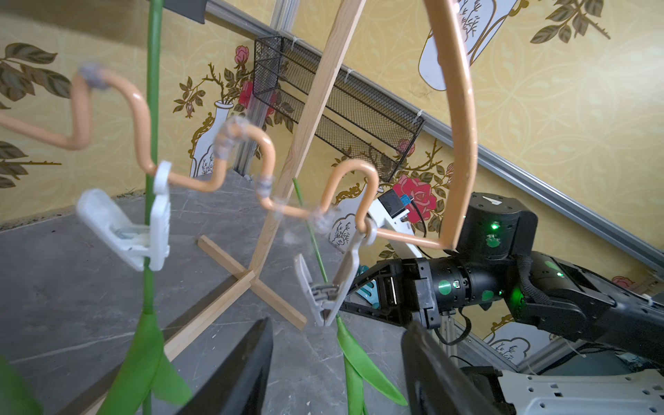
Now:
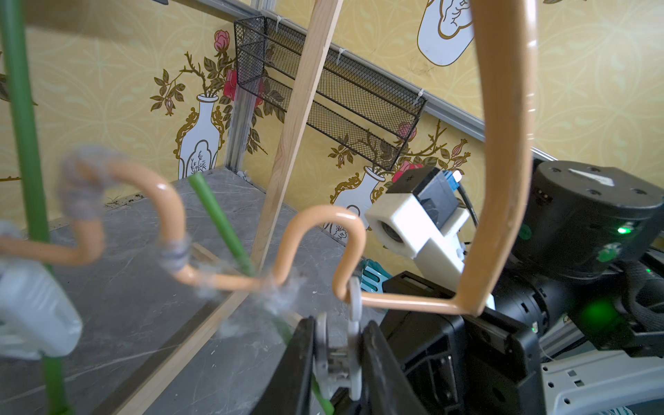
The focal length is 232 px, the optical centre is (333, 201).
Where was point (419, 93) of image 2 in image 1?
[418, 113]
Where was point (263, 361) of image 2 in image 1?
hidden
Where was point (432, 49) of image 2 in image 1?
[431, 75]
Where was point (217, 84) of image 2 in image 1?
[234, 93]
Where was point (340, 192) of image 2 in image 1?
[340, 200]
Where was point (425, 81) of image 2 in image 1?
[424, 103]
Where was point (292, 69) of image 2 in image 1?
[303, 84]
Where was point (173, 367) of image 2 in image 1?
[179, 342]
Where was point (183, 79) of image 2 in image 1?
[204, 86]
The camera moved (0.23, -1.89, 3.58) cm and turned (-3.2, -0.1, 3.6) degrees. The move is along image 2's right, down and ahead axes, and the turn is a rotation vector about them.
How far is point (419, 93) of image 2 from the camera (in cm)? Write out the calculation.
Same point in image 1: (418, 113)
Lens distortion: small, but non-square pixels can throw off triangulation
Depth by eye ≈ 49.3 cm
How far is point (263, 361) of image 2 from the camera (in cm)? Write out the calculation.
Same point in image 1: hidden, so can't triangulate
Depth by eye ≈ 36.5 cm
